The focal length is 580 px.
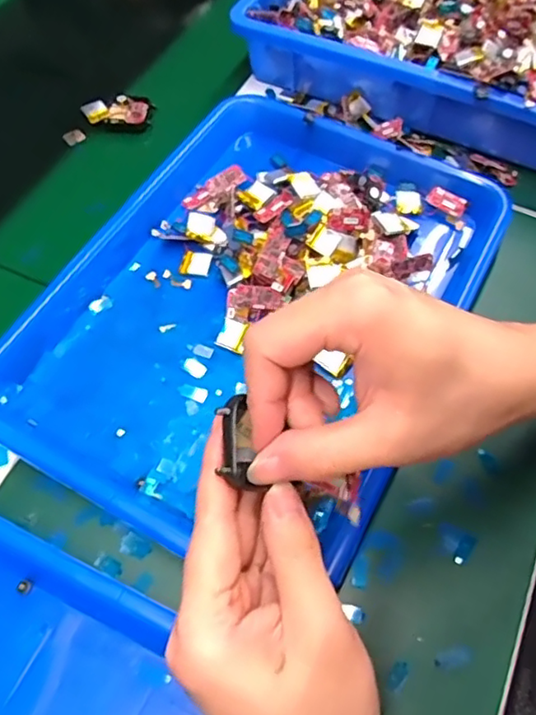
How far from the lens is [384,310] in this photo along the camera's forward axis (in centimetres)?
21.1

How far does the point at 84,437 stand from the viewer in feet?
1.202

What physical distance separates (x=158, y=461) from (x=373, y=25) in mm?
405

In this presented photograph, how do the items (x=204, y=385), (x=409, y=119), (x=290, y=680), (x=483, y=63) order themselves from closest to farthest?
(x=290, y=680) < (x=204, y=385) < (x=483, y=63) < (x=409, y=119)

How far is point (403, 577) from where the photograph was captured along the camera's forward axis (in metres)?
0.328

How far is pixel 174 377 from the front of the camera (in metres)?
0.380

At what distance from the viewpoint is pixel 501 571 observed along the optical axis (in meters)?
0.328

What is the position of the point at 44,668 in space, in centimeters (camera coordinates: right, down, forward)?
(-11.4, 15.9, 31.5)

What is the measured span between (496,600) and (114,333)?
28.5 cm

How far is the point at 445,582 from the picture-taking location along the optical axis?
0.326 m

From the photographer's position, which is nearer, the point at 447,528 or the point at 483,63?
the point at 447,528

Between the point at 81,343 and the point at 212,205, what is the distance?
140 millimetres

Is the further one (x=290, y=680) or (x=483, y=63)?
(x=483, y=63)

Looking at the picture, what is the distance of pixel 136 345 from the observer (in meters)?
0.396

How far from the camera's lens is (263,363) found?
8.62 inches

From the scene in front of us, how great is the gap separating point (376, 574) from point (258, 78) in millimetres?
428

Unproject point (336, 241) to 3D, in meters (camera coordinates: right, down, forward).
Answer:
(0.048, -0.080, 0.394)

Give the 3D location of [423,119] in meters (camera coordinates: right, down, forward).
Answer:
(0.130, -0.199, 0.468)

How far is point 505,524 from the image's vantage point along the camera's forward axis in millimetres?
338

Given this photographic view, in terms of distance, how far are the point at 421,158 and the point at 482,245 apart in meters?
0.082

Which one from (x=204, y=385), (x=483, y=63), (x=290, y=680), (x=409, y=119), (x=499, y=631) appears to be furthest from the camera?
(x=409, y=119)

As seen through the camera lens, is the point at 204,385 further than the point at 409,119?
No

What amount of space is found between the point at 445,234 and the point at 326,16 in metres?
0.220
